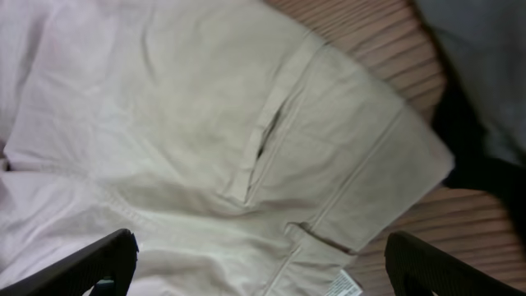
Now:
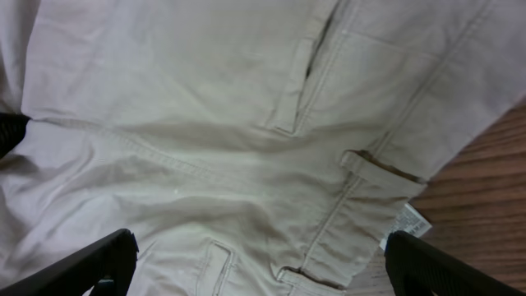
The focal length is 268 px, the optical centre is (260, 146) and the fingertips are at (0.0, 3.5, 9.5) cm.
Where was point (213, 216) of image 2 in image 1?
[175, 269]
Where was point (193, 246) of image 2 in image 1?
out of view
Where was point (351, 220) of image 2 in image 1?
[294, 282]
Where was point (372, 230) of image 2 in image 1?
[312, 292]
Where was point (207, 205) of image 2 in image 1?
[171, 257]
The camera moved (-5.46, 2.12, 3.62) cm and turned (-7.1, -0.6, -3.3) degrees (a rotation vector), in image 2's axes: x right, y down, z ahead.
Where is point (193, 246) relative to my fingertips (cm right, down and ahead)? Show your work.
Same point in image 1: out of view, so can't triangulate
Depth ≈ 24.0 cm
Right of the camera = (x − centre x) × depth ÷ focal length = (193 − 260) × 24.0 ÷ 268 = -6.0 cm
Down from the camera = (y − centre y) × depth ÷ focal length = (246 − 146) × 24.0 ÷ 268 = 9.0 cm
From the fingertips = (right, down, depth) − fingertips = (-6.0, 9.0, 24.0) − (0.0, 3.5, 9.5) = (-6.0, 5.5, 14.5) cm
Would closing now pinch that exact spot? no
